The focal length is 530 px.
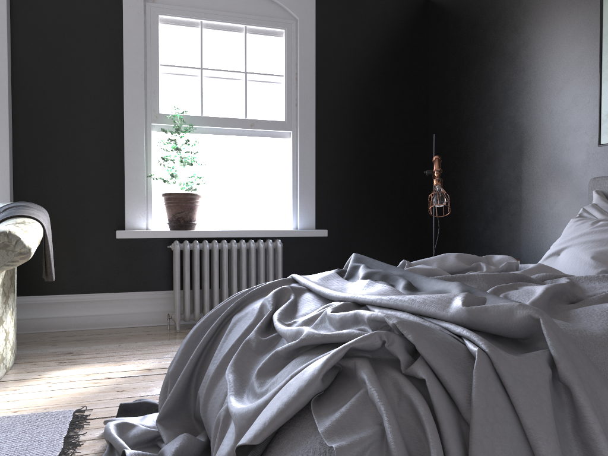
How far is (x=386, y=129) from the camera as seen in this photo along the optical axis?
5750 millimetres

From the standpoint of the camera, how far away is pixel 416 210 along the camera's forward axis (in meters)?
5.90

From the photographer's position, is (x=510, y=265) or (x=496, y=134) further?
(x=496, y=134)

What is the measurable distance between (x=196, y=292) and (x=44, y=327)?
1.38 metres

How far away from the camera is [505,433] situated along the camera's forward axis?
117cm

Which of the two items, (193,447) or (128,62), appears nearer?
(193,447)

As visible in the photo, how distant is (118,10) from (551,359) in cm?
489

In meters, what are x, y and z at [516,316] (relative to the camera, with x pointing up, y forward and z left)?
(-0.20, 1.36, -0.55)

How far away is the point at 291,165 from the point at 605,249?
3118 millimetres

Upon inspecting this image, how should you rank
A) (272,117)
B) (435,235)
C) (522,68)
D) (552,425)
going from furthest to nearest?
(435,235)
(272,117)
(522,68)
(552,425)

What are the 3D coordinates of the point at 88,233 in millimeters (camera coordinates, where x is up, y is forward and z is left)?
(45, 4841, 1979)

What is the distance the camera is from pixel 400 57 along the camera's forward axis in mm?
5777

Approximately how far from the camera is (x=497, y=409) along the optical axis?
120 centimetres

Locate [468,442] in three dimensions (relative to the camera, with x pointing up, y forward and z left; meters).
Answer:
(-0.46, 1.18, -0.37)

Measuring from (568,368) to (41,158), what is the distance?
184 inches

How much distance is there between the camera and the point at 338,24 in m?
5.54

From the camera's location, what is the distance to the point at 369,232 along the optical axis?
18.8 ft

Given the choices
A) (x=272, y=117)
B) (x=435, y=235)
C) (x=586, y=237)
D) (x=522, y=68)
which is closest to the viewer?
(x=586, y=237)

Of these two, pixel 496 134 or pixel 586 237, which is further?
pixel 496 134

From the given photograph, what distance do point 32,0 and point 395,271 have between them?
418 cm

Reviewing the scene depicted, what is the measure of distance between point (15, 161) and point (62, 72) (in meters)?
0.90

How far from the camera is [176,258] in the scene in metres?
4.72

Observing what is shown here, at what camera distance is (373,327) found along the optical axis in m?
1.49
